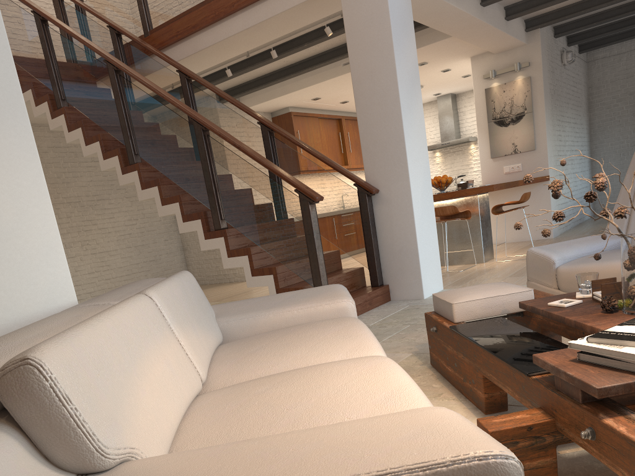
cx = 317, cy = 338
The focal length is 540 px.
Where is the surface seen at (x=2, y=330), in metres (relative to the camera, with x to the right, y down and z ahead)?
(-1.20, -0.03, 2.07)

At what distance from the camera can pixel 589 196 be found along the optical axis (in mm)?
1857

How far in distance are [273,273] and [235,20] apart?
2926 millimetres

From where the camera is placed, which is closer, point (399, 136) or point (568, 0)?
point (399, 136)

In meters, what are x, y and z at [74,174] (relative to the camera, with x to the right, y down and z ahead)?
(-3.77, -2.55, 8.38)

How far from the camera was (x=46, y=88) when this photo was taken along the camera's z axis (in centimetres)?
604

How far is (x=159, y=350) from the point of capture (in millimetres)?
1607

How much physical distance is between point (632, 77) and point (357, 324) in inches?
407

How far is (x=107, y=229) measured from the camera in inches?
348

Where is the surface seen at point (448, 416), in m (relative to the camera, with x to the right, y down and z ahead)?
(0.25, 0.15, 1.04)

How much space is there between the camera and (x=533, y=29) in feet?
24.6

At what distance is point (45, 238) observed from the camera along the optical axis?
7.20 feet

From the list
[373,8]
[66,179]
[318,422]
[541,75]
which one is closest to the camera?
[318,422]

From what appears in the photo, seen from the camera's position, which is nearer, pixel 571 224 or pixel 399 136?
pixel 399 136

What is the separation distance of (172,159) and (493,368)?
404 centimetres

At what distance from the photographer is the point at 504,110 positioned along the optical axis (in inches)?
315

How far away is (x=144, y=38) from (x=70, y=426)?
6.74 m

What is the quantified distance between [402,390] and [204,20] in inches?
228

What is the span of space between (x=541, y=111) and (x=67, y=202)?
7156 millimetres

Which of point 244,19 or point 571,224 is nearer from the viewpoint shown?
point 244,19

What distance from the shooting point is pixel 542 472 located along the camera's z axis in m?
1.63

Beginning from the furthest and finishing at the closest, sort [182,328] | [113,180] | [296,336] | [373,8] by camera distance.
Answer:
[113,180] > [373,8] > [296,336] > [182,328]

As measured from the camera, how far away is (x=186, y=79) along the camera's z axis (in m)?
5.82
